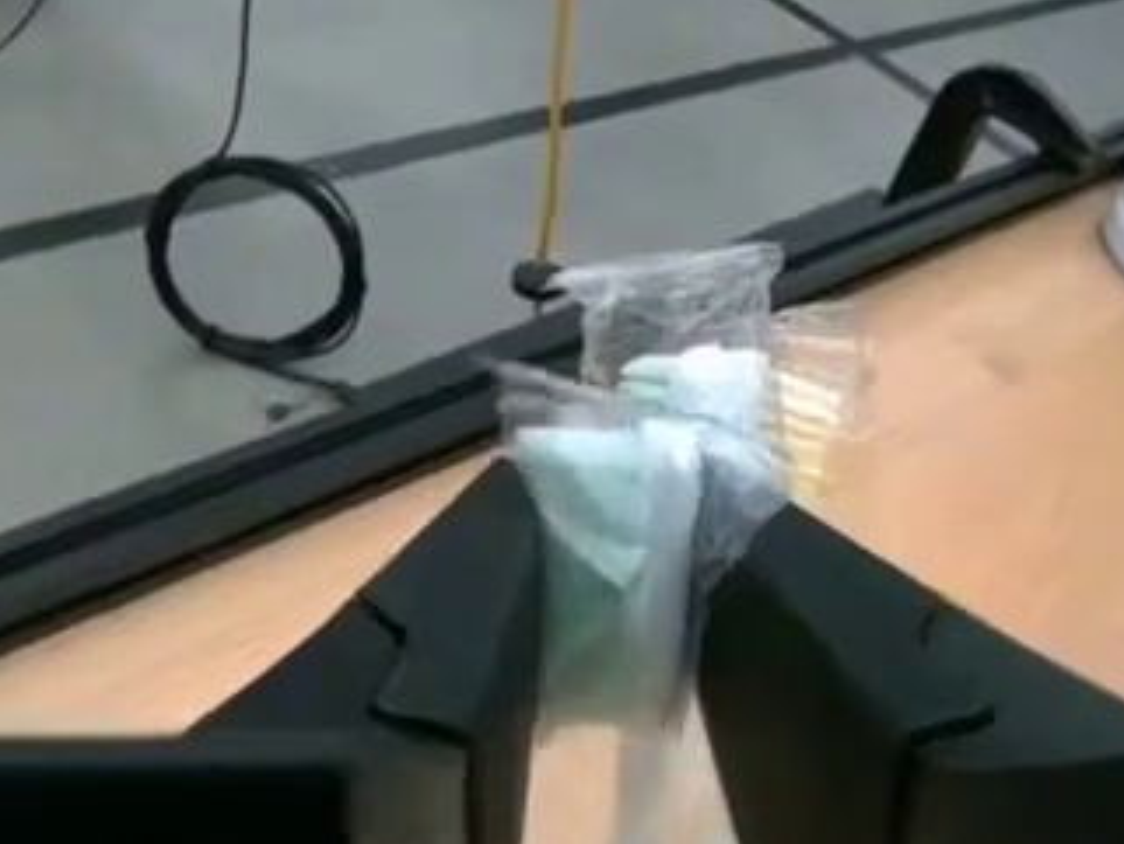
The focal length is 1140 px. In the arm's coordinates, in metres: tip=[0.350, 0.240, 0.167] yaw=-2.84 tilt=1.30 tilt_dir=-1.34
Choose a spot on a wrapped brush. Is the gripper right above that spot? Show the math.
Wrapped brush: pixel (639, 481)
Where the gripper would land: (604, 495)
Offset right in the picture ~ -0.001 m
Offset up in the picture ~ -0.009 m
Picture right, in the arm's axes = (cos(yaw), sin(yaw)) = (cos(-2.84), sin(-2.84)) = (-0.955, -0.297)
Picture up, in the arm's axes = (-sin(yaw), cos(yaw)) = (0.297, -0.955)
Move = offset right * picture right + offset up * picture up = -0.001 * (-0.955, -0.297) + (-0.009) * (0.297, -0.955) = (-0.002, 0.009) m
Goal = tip + move = (0.350, 0.240) + (-0.002, 0.009) = (0.348, 0.249) m
Distance to move = sqrt((-0.002)**2 + 0.009**2) = 0.009 m
Lined up (within 0.02 m)? 0.009 < 0.02, so yes
